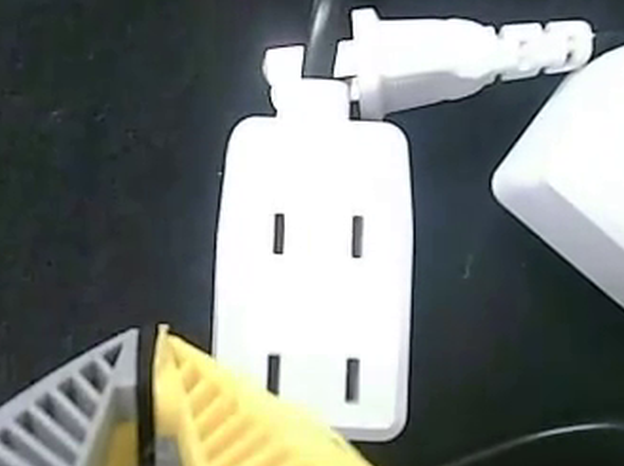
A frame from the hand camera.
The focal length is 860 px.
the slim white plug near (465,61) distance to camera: 14.3cm.
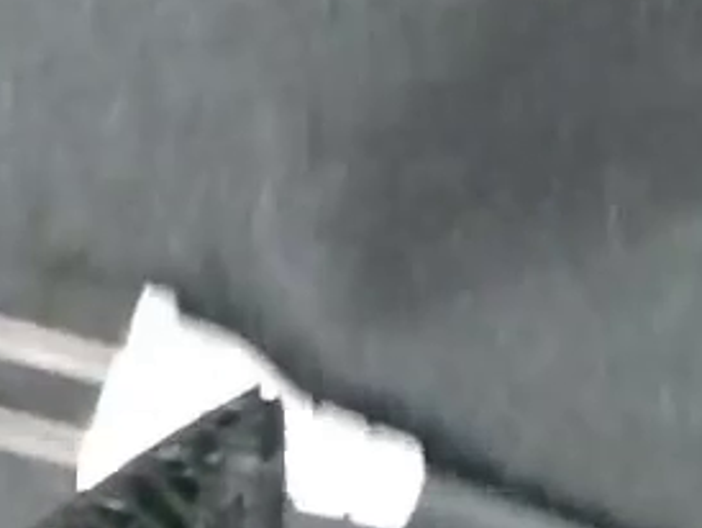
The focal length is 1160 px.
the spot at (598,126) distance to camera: 11.7cm.
